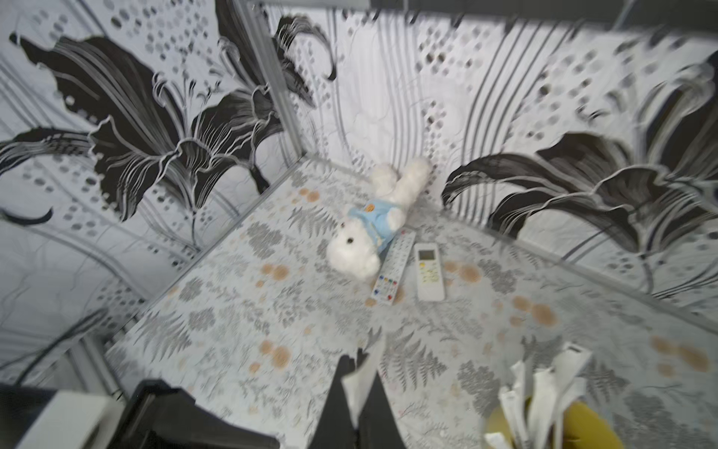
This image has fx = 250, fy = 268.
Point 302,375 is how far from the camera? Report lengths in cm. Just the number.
48.6
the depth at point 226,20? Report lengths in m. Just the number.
0.578
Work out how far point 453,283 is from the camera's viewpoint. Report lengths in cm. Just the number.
54.6
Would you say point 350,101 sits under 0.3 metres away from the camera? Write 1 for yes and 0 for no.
0
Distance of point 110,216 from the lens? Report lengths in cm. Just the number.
54.9
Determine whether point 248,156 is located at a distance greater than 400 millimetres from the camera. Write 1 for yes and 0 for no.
1
